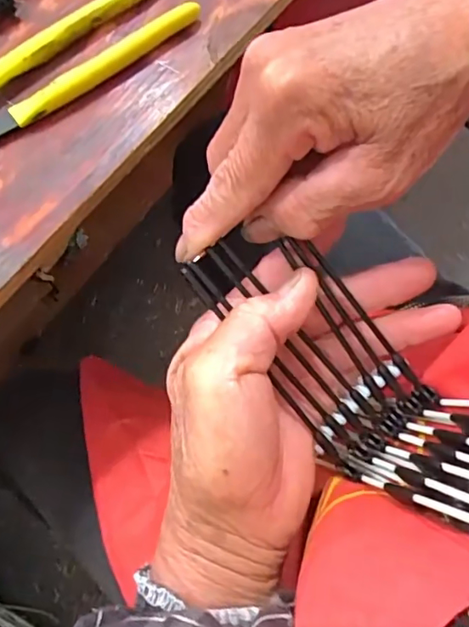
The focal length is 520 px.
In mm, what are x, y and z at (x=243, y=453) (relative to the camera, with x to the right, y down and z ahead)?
(3, 50, 192)

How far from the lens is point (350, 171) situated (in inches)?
7.30

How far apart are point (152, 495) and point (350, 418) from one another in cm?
24.4

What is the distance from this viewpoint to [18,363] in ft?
3.374

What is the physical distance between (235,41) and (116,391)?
0.340 meters

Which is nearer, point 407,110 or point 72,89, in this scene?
point 407,110

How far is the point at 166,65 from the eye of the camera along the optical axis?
0.315 m

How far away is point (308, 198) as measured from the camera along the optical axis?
0.197 metres

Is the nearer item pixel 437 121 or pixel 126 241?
pixel 437 121

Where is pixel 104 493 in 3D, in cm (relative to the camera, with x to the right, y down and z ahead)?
(-10.8, 14.8, 43.2)

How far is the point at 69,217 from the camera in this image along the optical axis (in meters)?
0.287

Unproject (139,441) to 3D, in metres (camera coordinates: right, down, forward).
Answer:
(-0.085, 0.113, 0.462)

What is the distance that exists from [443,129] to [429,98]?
0.049 feet

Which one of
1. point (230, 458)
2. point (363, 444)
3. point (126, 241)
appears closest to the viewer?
point (230, 458)

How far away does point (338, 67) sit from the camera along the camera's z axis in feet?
0.545

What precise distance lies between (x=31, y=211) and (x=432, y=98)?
21.7 centimetres

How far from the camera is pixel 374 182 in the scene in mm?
186

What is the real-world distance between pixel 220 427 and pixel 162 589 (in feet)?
0.222

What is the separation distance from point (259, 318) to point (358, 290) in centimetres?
6.3

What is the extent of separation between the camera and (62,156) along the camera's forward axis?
0.968 feet

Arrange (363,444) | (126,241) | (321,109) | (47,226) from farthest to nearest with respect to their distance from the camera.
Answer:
1. (126,241)
2. (47,226)
3. (363,444)
4. (321,109)

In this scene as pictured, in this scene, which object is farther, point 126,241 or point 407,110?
point 126,241

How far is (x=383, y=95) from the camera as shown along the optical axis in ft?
0.557
